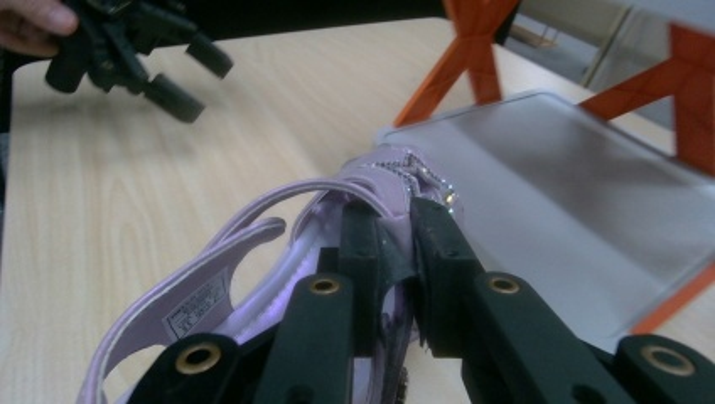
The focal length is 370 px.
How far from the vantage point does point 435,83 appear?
327mm

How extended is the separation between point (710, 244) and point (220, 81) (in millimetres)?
459

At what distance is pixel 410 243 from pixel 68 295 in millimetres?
209

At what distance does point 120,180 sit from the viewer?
272 mm

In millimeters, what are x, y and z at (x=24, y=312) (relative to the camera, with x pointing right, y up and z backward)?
(-177, -59, -194)

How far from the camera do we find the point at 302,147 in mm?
323

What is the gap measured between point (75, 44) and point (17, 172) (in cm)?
10.6

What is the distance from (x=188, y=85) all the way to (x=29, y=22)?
133mm

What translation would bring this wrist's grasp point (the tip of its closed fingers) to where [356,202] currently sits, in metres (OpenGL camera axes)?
(-0.009, 0.006, -0.007)

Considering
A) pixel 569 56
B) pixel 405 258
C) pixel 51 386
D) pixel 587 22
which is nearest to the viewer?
pixel 405 258

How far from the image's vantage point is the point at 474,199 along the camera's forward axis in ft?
0.923

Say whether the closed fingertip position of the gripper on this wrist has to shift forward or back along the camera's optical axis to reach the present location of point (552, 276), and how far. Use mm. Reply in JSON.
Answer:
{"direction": "forward", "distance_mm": 122}

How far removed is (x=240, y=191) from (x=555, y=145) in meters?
0.291

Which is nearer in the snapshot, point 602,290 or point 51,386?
point 51,386

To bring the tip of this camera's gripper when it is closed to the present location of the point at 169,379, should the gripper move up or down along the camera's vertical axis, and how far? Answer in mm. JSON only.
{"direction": "down", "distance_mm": 19}

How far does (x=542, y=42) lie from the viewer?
7.554 feet

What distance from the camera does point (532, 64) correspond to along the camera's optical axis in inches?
20.26

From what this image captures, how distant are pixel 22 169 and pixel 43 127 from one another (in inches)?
2.30

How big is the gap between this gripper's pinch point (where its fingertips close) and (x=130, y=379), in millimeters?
155

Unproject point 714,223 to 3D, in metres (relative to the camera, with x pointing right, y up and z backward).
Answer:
(0.280, -0.017, -0.286)

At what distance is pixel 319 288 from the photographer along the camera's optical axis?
7.2cm

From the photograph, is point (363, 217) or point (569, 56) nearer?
point (363, 217)

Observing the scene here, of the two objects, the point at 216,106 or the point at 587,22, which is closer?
the point at 216,106

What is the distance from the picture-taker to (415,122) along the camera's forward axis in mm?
347

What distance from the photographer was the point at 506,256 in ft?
0.798

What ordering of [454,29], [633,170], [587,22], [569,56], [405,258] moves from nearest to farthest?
[405,258], [454,29], [633,170], [587,22], [569,56]

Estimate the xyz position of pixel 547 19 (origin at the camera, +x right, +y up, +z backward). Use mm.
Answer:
(855, 823, -1635)
